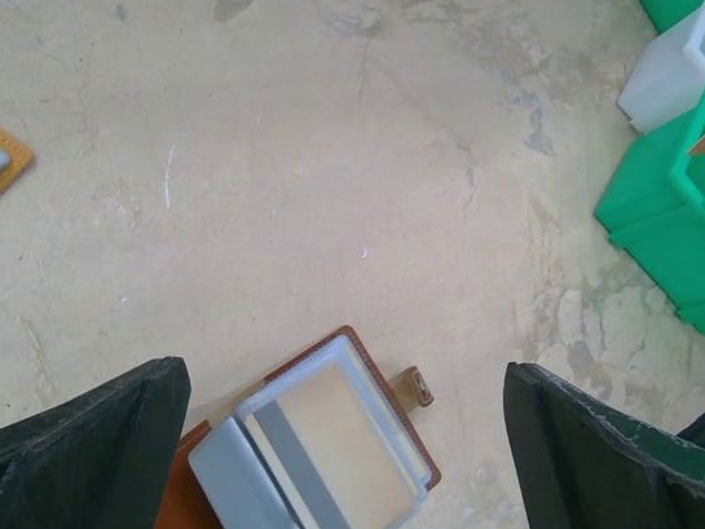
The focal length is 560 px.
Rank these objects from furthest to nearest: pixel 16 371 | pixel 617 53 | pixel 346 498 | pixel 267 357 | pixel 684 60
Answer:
pixel 617 53 → pixel 684 60 → pixel 267 357 → pixel 346 498 → pixel 16 371

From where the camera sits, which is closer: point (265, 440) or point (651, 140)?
point (265, 440)

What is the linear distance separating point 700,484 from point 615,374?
14.62 inches

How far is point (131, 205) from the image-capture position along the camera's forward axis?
288 mm

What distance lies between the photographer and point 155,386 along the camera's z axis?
0.12m

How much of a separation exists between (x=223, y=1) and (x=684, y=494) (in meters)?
0.36

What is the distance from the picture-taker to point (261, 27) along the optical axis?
0.35m

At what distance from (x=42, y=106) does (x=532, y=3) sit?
39.6cm

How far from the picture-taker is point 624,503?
0.250 feet

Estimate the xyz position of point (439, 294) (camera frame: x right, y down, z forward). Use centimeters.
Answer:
(5.5, 1.9, 35.3)

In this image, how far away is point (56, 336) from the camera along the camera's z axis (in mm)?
256

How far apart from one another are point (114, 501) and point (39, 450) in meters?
0.03

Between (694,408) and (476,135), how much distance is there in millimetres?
277

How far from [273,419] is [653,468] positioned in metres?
0.22

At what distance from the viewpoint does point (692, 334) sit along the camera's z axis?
452 millimetres

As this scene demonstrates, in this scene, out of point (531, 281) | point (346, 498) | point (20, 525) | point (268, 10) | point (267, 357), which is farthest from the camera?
point (531, 281)

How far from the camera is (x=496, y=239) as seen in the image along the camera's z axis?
1.269ft

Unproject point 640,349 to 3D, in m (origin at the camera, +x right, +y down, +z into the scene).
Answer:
(0.223, 0.066, 0.420)

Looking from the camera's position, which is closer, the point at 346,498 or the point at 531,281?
the point at 346,498

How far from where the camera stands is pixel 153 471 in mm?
125

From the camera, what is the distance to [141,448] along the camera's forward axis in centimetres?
11.8

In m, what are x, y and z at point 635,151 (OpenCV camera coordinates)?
(0.237, -0.094, 0.459)

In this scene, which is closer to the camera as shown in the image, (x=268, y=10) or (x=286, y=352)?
(x=286, y=352)
